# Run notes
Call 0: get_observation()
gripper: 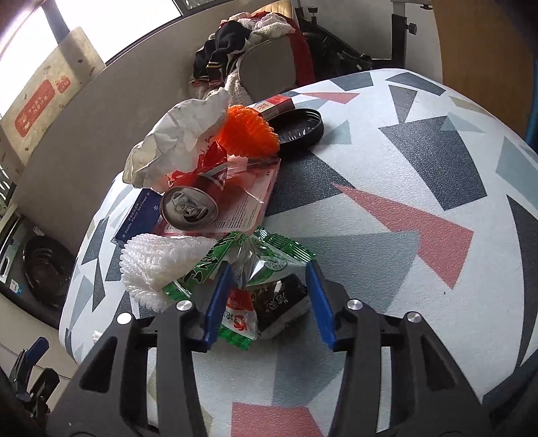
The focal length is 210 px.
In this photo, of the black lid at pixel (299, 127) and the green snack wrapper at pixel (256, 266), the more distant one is the black lid.
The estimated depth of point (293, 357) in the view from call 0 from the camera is 11 centimeters.
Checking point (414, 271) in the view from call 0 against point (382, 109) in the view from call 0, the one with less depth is point (414, 271) in the view from call 0.
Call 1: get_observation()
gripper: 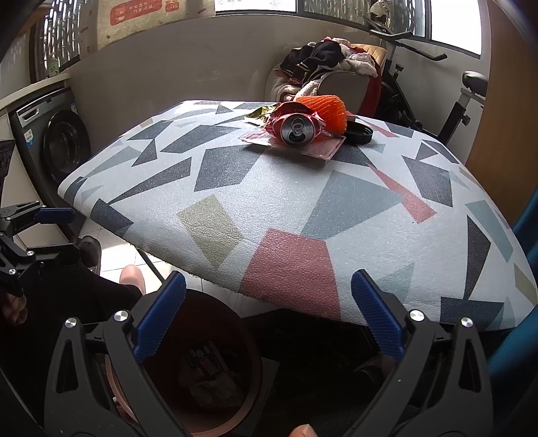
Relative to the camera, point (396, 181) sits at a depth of 26 centimeters.
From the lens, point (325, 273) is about 16 centimeters away.
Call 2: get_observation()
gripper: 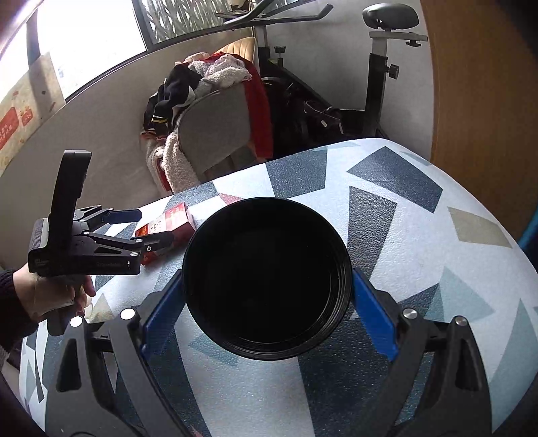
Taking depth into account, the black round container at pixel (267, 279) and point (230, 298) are 3 centimeters apart.
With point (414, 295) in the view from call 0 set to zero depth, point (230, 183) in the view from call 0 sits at 13 centimeters.
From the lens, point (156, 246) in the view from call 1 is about 19 centimeters away.
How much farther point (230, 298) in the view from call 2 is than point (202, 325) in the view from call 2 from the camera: 2 centimeters.
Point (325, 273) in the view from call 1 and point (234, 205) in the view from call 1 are 12 centimeters apart.
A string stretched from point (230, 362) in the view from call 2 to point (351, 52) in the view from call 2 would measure 111 centimeters.
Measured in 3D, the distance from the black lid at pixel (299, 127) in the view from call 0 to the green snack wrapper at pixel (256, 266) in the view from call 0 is 23 centimeters.
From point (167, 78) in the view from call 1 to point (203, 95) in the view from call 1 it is 28 centimeters.
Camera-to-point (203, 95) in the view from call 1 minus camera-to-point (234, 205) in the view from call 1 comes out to 90 centimeters.
